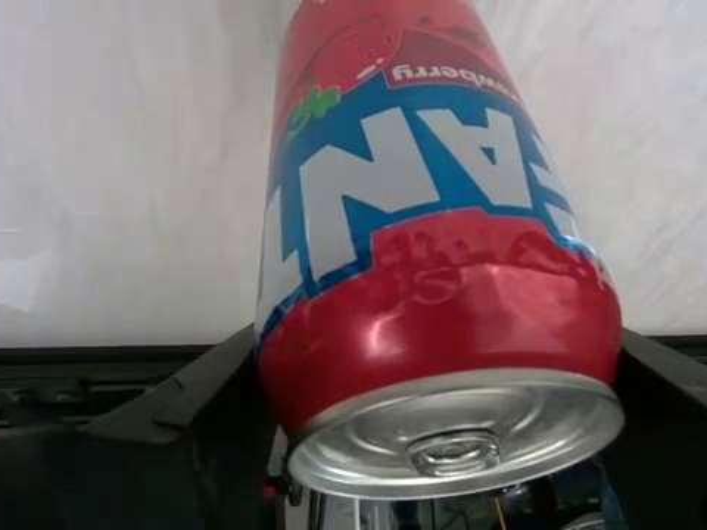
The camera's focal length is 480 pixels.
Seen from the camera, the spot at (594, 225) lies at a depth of 9 inches.
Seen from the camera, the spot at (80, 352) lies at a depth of 10 inches.
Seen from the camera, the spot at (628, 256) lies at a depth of 10 inches.
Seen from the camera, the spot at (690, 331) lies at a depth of 12 inches.
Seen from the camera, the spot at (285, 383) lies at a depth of 3 inches.
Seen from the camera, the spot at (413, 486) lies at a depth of 4 inches.
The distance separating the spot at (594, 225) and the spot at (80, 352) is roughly 11 inches.
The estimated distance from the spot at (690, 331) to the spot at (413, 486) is 12 inches.
